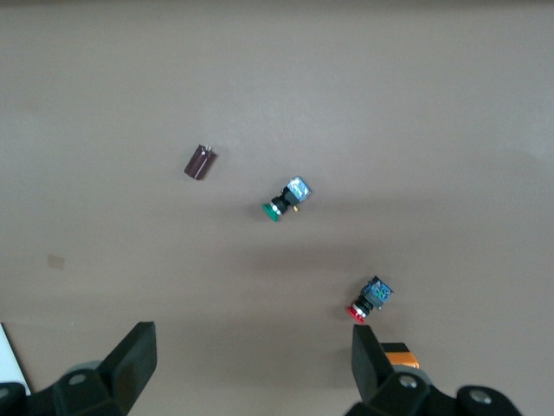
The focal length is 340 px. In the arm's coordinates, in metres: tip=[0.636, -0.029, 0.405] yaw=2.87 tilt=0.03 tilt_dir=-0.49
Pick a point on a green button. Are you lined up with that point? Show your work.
Green button: pixel (283, 200)
Where the gripper would land: (278, 220)
Gap right in the picture ≈ 0.009 m
Gap up in the picture ≈ 0.032 m
Picture right, in the arm's axes = (cos(yaw), sin(yaw)) = (cos(2.87), sin(2.87)) = (-0.963, 0.268)
Picture up, in the arm's axes = (-sin(yaw), cos(yaw)) = (-0.268, -0.963)
Move = gap right · picture right + gap up · picture up = 0.009 · (-0.963, 0.268) + 0.032 · (-0.268, -0.963) = (-0.017, -0.028) m
Target = tip + move = (0.636, -0.029) + (-0.017, -0.028) = (0.619, -0.057) m
Length of the move = √((-0.017)² + (-0.028)²) = 0.033 m
Lined up (within 0.02 m)? 0.033 ≥ 0.02, so no
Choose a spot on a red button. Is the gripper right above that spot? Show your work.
Red button: pixel (368, 302)
Where the gripper would land: (278, 220)
Gap right in the picture ≈ 0.149 m
Gap up in the picture ≈ -0.138 m
Picture right, in the arm's axes = (cos(yaw), sin(yaw)) = (cos(2.87), sin(2.87)) = (-0.963, 0.268)
Picture up, in the arm's axes = (-sin(yaw), cos(yaw)) = (-0.268, -0.963)
Move = gap right · picture right + gap up · picture up = 0.149 · (-0.963, 0.268) + (-0.138) · (-0.268, -0.963) = (-0.107, 0.173) m
Target = tip + move = (0.636, -0.029) + (-0.107, 0.173) = (0.529, 0.144) m
Length of the move = √((-0.107)² + 0.173²) = 0.203 m
Lined up (within 0.02 m)? 0.203 ≥ 0.02, so no
